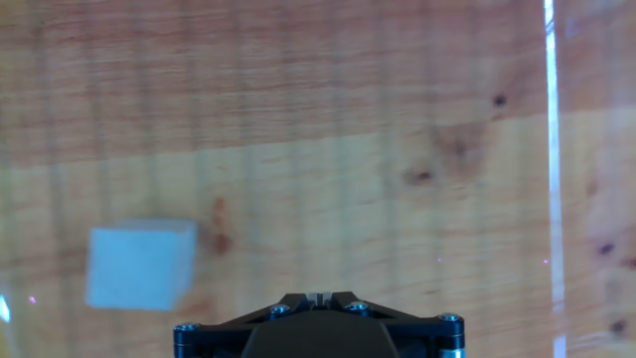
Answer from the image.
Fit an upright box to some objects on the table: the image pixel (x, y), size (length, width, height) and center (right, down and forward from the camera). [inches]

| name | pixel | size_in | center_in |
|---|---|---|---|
| light blue cube | [133, 264] | [2.6, 2.3, 2.5] | [-5.3, 2.5, 14.0] |

